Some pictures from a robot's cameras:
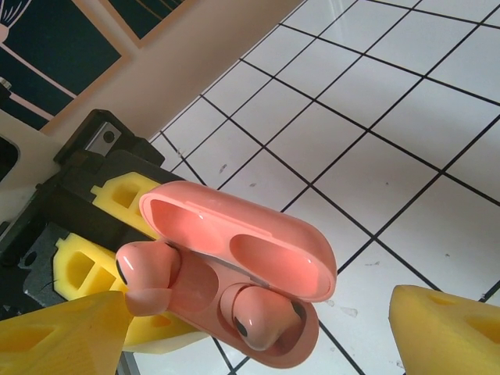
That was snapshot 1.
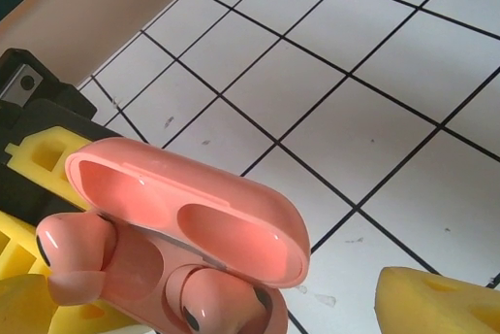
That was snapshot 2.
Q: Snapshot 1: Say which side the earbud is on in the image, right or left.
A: Left.
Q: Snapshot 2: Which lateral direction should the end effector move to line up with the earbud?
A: Left.
